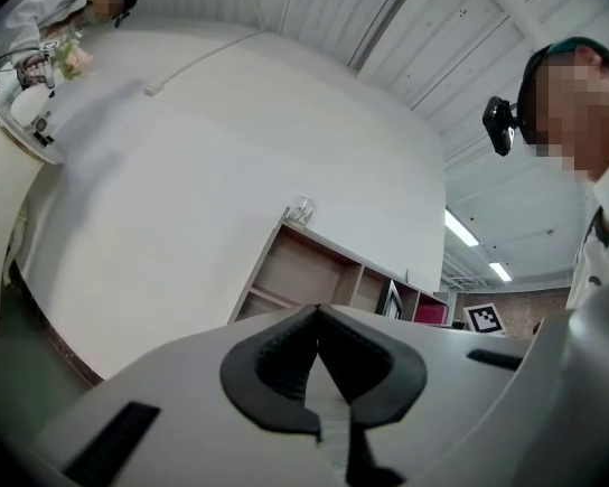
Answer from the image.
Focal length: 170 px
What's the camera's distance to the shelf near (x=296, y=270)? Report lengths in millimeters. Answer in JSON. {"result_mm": 636}
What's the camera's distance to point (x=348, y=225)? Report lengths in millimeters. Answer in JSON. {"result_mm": 729}
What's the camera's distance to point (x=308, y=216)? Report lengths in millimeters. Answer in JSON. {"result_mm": 595}
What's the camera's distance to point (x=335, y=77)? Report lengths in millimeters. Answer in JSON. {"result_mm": 918}
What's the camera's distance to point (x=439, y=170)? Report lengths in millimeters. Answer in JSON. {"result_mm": 1060}
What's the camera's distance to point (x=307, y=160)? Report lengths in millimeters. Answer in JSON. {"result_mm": 726}
